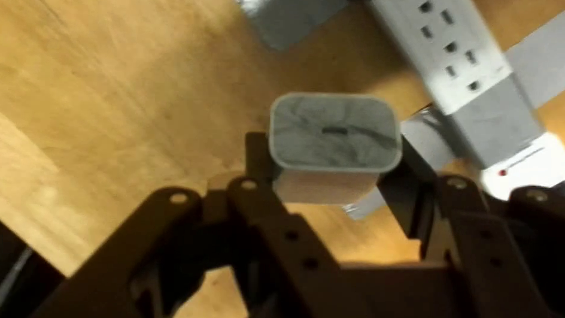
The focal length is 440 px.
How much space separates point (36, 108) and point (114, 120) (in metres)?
0.054

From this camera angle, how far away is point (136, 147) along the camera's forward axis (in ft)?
1.007

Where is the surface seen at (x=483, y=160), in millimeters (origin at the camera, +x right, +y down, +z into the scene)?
(126, 1, 288)

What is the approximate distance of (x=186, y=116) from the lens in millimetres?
299

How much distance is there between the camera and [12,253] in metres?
0.337

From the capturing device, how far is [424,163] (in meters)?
0.145

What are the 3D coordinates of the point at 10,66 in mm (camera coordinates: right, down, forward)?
(-181, -61, 279)

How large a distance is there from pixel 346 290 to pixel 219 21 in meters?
0.230

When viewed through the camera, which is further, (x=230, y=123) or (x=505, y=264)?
(x=230, y=123)

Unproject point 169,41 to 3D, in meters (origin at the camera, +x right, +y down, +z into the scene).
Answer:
(-0.073, -0.076, 0.278)

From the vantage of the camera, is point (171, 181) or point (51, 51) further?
point (171, 181)

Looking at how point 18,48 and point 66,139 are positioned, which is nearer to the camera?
point 18,48

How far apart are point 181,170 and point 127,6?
11.8 centimetres

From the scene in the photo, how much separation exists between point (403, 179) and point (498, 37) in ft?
0.616

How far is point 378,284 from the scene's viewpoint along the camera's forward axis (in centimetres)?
9.2

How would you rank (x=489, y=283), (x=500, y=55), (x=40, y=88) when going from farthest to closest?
(x=40, y=88)
(x=500, y=55)
(x=489, y=283)

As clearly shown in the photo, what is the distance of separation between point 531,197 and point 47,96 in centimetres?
28.6

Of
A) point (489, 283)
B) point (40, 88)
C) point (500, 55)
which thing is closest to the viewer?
point (489, 283)

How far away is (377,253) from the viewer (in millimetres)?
350

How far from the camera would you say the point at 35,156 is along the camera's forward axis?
1.004 feet

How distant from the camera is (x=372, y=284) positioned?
0.302 feet

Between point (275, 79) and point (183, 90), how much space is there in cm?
6.2

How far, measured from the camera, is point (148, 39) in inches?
10.87
